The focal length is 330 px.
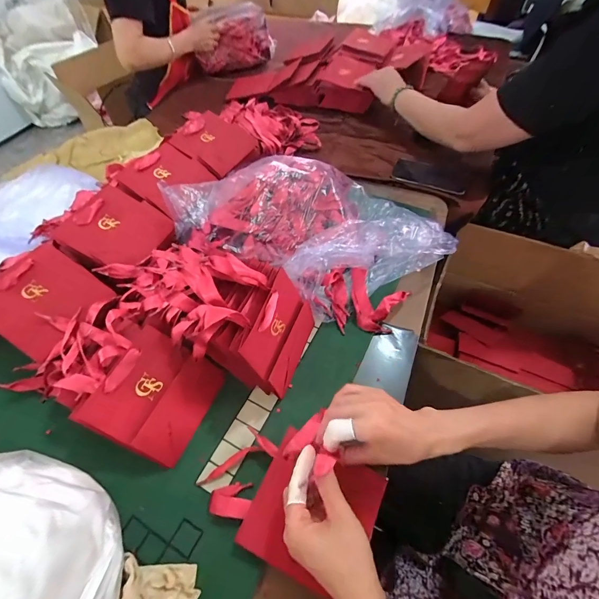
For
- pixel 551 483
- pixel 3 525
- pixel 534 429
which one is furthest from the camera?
pixel 551 483

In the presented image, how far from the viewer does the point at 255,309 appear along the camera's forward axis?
1.413 feet

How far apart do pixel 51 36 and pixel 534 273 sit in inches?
103.05

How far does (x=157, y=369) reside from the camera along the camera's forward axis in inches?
17.47

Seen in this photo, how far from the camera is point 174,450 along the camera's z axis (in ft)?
1.392

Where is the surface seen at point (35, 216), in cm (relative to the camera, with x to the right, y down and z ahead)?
(-54.7, -17.1, 66.0)

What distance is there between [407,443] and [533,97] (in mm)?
842

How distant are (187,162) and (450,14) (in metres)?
1.121

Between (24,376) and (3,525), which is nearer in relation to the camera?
(3,525)

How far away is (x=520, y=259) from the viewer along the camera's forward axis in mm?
810

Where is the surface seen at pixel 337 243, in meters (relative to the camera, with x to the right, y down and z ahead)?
(0.054, -0.083, 0.490)

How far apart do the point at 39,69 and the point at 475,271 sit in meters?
2.306

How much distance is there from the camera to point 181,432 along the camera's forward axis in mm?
433

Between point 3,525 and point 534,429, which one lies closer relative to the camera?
point 3,525

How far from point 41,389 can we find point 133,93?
3.641 ft

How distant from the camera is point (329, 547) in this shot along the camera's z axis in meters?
0.297

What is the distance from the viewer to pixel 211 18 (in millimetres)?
1079

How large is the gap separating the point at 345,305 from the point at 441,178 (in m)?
0.499

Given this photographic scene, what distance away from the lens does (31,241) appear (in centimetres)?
59.3

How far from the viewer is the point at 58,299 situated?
0.491 meters

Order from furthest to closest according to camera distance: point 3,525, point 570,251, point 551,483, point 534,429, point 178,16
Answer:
point 178,16, point 570,251, point 551,483, point 534,429, point 3,525

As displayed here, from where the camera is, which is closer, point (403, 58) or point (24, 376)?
point (24, 376)

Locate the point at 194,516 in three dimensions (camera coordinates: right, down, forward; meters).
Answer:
(-0.129, 0.265, 0.396)
